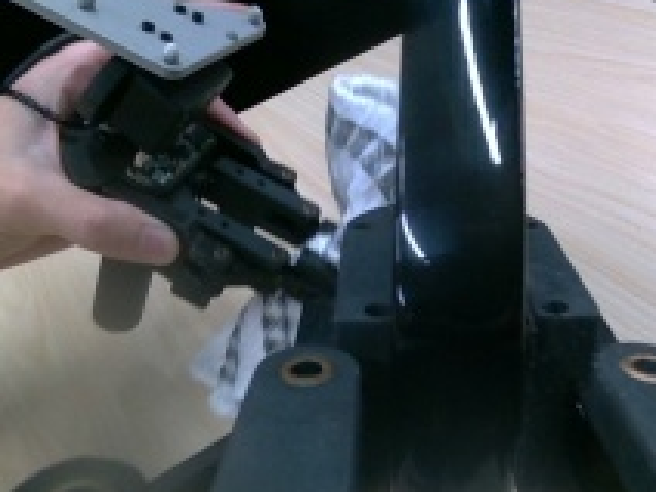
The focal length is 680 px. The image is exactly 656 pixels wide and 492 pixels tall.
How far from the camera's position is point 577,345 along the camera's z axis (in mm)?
78

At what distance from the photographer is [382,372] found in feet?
0.259

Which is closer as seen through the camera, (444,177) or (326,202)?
(444,177)

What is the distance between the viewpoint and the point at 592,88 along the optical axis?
1.501ft

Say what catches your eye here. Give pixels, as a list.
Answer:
- cloth [363, 134]

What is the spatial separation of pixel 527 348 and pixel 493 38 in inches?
1.39

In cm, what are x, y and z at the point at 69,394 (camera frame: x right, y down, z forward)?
(-13.2, 7.6, 35.9)

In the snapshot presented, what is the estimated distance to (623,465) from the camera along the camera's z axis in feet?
0.209

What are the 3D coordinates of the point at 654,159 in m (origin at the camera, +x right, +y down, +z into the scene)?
(0.191, -0.051, 0.378)

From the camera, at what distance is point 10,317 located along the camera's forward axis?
0.427 metres

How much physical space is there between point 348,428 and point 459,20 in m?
0.046

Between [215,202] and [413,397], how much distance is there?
0.227 meters

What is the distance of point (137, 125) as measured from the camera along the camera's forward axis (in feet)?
0.810

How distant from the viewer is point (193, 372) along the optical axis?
319 millimetres

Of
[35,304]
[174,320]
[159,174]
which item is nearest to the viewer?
[159,174]

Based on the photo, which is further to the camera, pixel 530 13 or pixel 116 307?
pixel 530 13

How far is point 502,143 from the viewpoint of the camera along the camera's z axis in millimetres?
71
